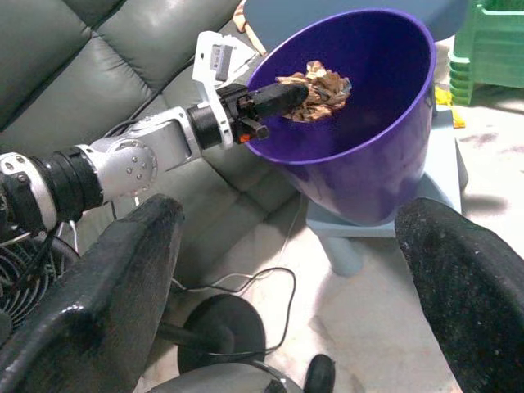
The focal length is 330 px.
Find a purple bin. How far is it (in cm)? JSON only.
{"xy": [355, 161], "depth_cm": 39.2}
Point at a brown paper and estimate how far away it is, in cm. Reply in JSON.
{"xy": [330, 89], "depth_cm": 40.0}
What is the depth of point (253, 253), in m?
1.063
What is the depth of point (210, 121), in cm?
34.7
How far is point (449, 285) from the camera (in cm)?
7.3
